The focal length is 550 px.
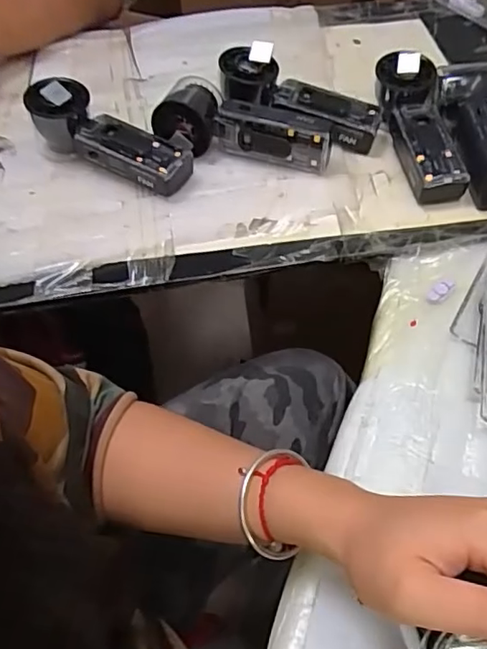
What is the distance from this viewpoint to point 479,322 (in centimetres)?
41.8

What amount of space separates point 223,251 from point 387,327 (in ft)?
0.502

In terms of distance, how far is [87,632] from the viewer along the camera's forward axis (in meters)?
0.300

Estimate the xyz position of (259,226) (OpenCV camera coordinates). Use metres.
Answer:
(0.014, -0.086, 0.487)

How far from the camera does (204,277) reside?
0.466 metres

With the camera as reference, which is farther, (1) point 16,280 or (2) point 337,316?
(2) point 337,316

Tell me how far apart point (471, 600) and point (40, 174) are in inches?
20.17

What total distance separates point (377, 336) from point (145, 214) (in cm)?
22.9

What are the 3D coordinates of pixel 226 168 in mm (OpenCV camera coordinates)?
(-16, -150, 540)

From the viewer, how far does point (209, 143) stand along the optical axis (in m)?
0.532

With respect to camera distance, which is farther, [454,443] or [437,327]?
[437,327]

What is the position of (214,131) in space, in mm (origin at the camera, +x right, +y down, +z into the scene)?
(-27, -183, 535)

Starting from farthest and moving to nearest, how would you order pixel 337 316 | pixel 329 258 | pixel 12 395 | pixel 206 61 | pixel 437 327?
pixel 337 316 → pixel 206 61 → pixel 329 258 → pixel 437 327 → pixel 12 395

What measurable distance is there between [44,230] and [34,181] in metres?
0.072

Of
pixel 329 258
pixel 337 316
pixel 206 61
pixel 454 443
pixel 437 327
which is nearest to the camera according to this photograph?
pixel 454 443

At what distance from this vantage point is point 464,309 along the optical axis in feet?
1.413

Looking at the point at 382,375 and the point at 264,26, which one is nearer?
the point at 382,375

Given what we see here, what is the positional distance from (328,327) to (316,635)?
2.302ft

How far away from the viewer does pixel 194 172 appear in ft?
1.757

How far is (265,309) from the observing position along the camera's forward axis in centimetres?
105.5

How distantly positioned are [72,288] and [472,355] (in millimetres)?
323

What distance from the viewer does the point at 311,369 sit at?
0.537 m

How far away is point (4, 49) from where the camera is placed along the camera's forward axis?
2.295 feet
